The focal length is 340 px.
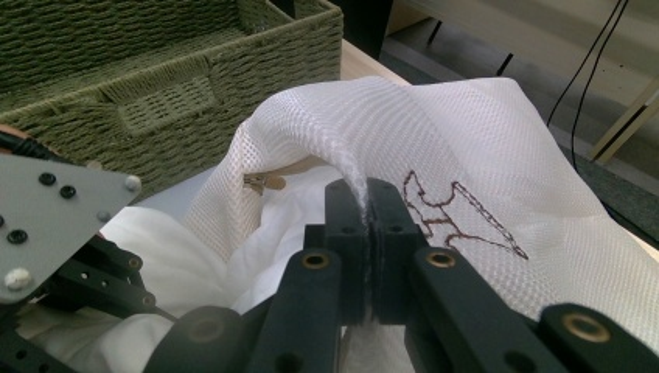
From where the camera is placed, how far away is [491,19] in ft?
4.27

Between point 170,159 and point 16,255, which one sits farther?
point 170,159

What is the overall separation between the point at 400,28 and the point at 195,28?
5.422ft

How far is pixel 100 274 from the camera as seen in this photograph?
169 mm

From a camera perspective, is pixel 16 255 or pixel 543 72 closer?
pixel 16 255

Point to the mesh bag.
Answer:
(443,132)

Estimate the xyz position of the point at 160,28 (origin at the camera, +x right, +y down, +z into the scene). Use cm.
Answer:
(-24.1, -22.6, 48.2)

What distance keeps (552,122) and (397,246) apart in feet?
5.36

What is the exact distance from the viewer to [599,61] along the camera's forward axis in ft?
3.63

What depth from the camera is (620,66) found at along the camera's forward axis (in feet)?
3.53

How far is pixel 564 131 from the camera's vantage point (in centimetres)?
136.6

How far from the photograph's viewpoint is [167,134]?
1.002ft

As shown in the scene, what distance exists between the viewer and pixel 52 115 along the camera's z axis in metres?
0.24

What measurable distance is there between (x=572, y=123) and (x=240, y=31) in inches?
56.45

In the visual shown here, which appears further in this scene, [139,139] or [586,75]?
[586,75]

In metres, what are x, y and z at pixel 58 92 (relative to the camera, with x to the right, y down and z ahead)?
(-0.349, -0.121, 0.432)

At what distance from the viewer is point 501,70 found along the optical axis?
1.64 meters

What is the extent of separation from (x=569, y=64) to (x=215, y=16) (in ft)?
3.97
